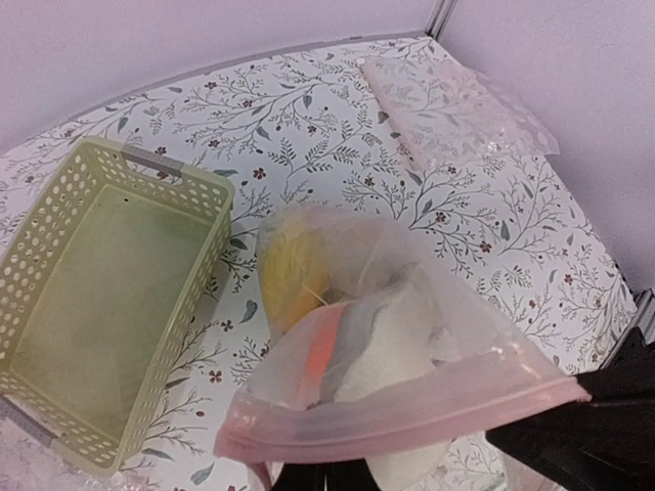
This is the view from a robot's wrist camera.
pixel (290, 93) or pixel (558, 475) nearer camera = pixel (558, 475)
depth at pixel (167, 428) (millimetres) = 289
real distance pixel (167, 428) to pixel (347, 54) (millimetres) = 629
